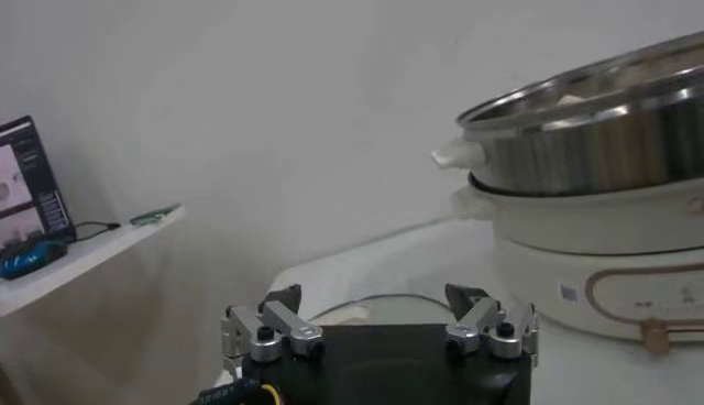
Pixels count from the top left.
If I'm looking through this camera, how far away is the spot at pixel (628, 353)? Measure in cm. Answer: 30.4
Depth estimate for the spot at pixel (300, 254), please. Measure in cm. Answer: 79.1
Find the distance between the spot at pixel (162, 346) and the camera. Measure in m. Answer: 0.891
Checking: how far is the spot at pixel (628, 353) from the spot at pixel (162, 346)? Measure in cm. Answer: 95.0
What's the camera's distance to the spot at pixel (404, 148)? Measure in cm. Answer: 70.8
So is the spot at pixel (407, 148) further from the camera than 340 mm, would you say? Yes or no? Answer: yes
